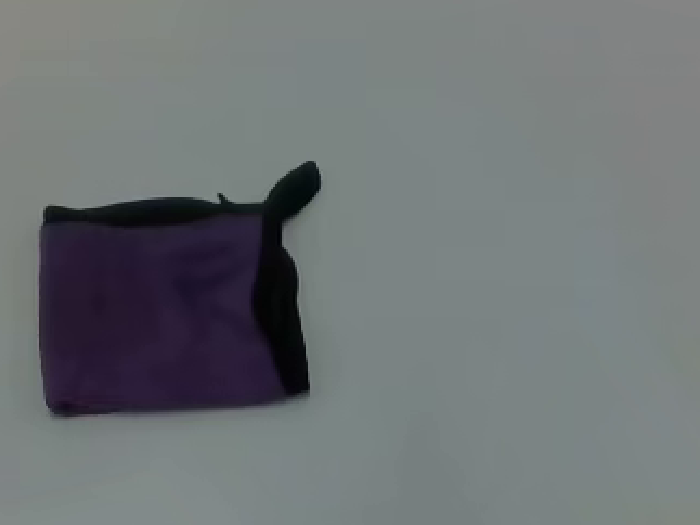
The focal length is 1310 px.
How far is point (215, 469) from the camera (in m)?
0.54
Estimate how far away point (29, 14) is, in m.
0.69
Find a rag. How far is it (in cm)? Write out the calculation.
Pixel: (170, 311)
Endpoints: (38, 299), (297, 283)
Span in the image = sqrt((297 - 38)^2 + (299 - 283)^2) = 259 px
Physical span: about 11.4 cm
Distance from the camera = focal length * physical span / span in the image = 1310 * 11.4 / 259 = 57.7 cm
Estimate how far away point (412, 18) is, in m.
0.68
